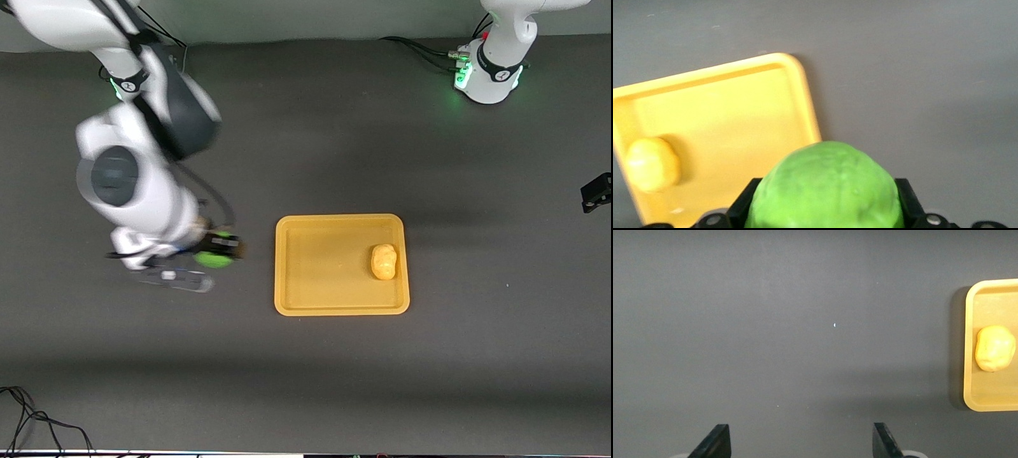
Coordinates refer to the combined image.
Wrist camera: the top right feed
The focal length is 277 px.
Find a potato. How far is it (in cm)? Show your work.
Position in the image: (651, 163)
Opposite edges: (643, 138), (658, 191)
Apparent span = √((658 − 643)² + (191 − 138)²) = 55 px
Real span ≈ 8.5 cm
Depth = focal length × real span ÷ apparent span = 277 × 8.5 ÷ 55 = 42.8 cm
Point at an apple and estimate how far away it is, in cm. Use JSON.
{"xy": [824, 207], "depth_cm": 11.3}
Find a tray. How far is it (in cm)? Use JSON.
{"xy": [720, 115], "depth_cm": 44.8}
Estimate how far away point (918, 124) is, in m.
0.43
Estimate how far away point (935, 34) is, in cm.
40.6
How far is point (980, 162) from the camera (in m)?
0.44
